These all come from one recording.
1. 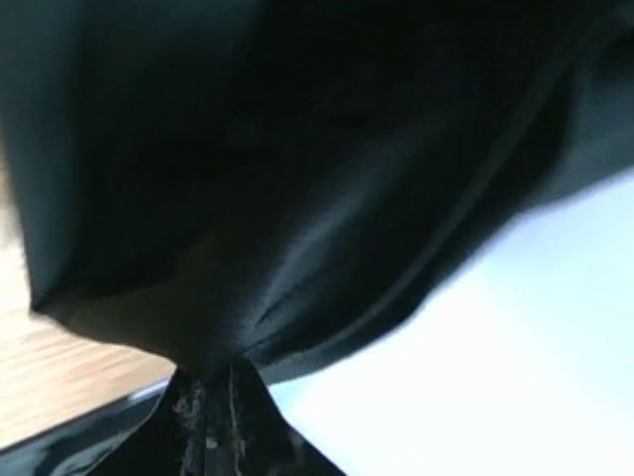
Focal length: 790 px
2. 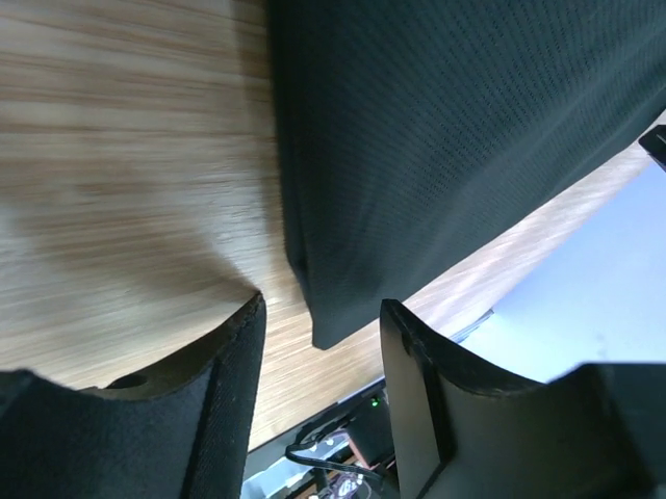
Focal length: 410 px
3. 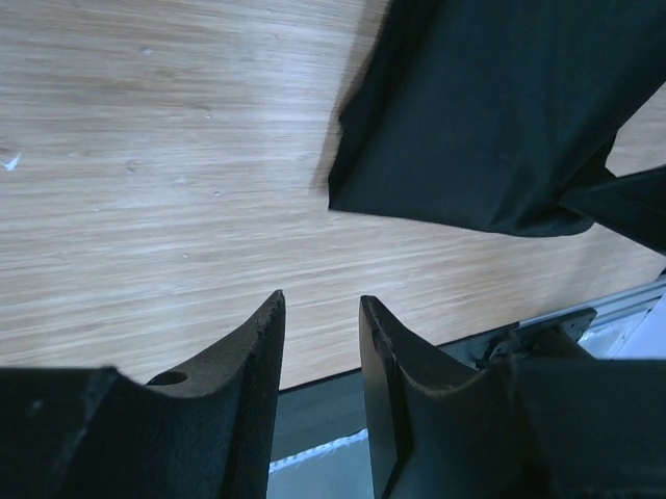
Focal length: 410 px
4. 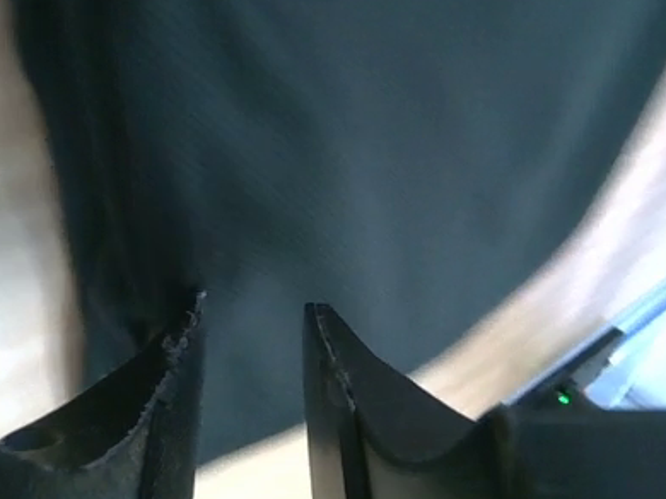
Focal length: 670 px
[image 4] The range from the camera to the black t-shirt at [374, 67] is 16.4 cm.
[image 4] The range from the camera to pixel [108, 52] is 11.8 cm.
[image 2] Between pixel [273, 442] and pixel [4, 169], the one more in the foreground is pixel [4, 169].
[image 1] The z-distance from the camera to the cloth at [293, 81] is 18.6 cm.
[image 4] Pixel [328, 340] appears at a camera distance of 11.2 cm.
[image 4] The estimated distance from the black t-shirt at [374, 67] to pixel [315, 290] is 6.6 cm.
